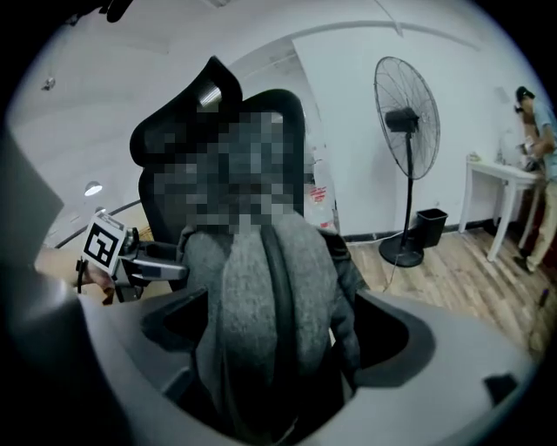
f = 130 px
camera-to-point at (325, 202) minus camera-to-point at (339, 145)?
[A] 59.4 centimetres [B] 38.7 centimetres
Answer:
B
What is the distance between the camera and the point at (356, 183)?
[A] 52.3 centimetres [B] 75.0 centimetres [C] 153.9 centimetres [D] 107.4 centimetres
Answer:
D
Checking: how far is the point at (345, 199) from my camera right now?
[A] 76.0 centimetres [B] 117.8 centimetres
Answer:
B
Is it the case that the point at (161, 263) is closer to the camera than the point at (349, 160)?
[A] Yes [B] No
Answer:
A
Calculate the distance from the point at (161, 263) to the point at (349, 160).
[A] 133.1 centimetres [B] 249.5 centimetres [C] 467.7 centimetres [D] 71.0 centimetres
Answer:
A
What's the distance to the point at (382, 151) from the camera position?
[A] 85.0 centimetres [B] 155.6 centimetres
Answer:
A
